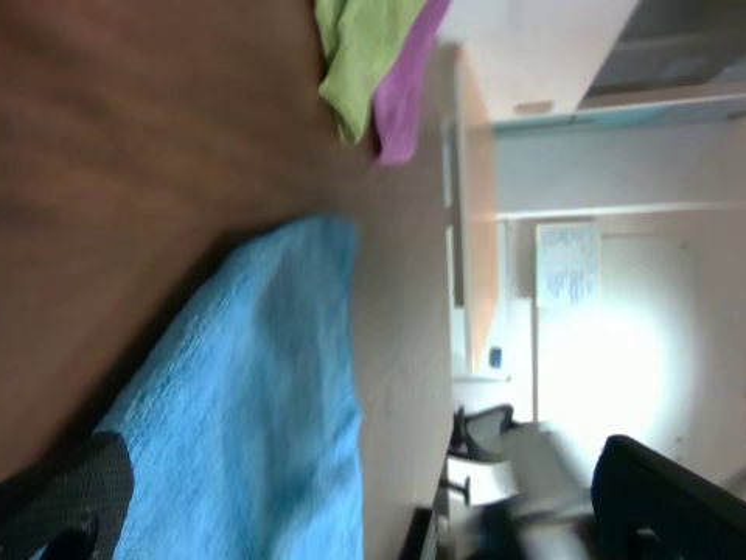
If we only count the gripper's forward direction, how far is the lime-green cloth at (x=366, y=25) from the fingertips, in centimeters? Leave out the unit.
36.1
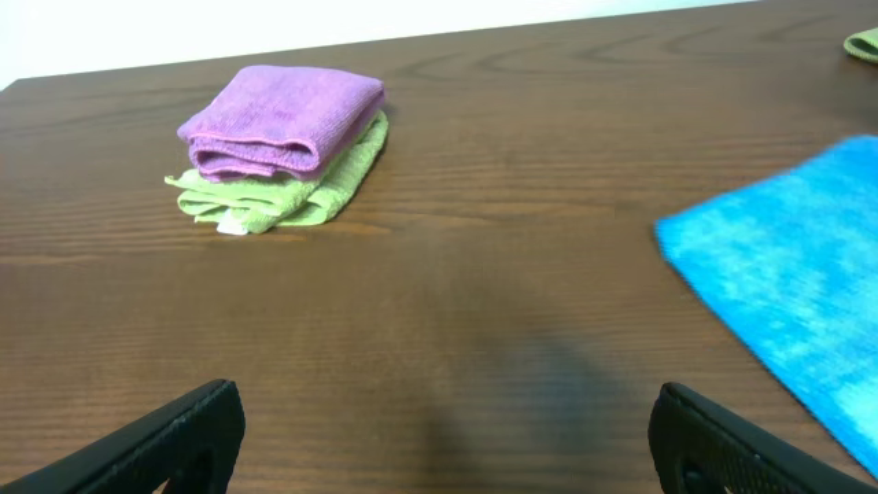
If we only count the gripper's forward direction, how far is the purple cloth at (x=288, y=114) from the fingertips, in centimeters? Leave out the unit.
24.9
